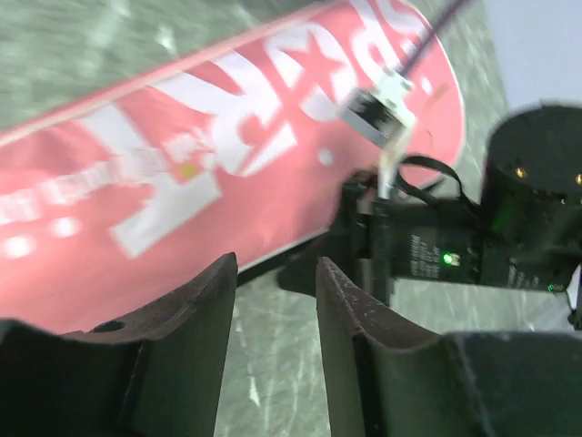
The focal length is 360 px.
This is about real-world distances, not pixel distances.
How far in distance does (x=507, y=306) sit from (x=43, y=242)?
594 millimetres

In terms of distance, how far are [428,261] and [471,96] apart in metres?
0.443

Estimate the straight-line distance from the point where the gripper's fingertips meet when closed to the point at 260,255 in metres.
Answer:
0.146

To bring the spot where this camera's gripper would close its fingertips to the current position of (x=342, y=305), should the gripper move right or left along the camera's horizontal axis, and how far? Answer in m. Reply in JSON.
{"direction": "right", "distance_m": 0.019}

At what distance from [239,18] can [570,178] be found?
0.995 feet

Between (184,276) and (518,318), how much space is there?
535 mm

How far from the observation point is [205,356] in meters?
0.099

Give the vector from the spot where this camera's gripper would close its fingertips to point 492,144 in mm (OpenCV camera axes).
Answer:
(102, -54, 19)

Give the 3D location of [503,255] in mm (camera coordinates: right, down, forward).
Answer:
(128, 21, 211)

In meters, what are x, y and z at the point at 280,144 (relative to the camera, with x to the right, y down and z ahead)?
(-0.008, -0.069, 0.320)

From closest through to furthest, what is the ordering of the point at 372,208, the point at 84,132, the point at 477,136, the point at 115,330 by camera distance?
the point at 115,330 < the point at 372,208 < the point at 84,132 < the point at 477,136

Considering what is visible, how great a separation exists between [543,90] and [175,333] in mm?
746

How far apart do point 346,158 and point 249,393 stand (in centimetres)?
22.8

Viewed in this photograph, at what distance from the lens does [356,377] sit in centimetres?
6.2

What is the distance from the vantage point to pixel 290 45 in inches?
13.52

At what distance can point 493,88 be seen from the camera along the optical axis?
23.86 inches

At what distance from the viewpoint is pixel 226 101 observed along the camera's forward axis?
0.982 ft

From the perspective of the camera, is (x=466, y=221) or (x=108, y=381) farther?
(x=466, y=221)

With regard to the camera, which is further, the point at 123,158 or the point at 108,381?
the point at 123,158

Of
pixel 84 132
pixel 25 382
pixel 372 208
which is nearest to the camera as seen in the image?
pixel 25 382

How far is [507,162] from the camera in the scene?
162mm

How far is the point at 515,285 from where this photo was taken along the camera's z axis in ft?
0.711

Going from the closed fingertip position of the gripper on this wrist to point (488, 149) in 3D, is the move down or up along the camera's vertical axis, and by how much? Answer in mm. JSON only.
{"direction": "up", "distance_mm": 51}

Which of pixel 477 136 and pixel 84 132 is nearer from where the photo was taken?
pixel 84 132

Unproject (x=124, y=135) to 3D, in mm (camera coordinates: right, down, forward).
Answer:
(-123, -63, 262)

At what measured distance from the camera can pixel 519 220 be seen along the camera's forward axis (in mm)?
176

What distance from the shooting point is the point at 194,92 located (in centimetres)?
29.0
